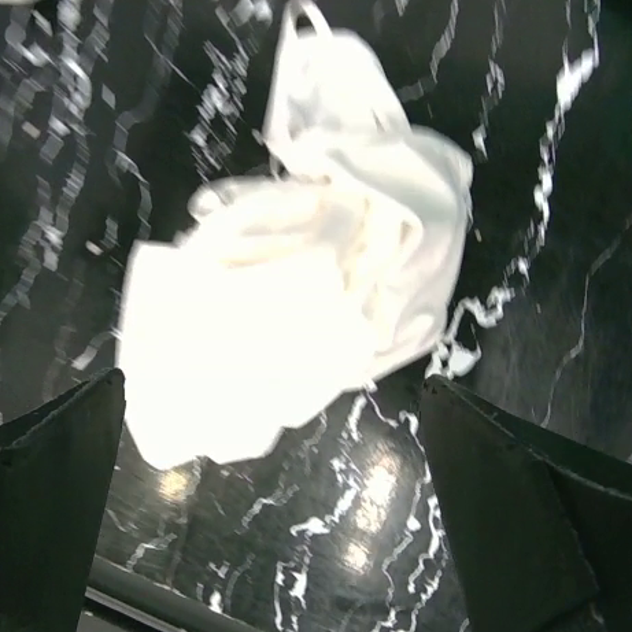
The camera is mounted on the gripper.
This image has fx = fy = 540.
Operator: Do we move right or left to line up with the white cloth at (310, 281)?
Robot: Right
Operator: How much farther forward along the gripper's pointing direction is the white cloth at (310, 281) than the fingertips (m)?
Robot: 0.097 meters
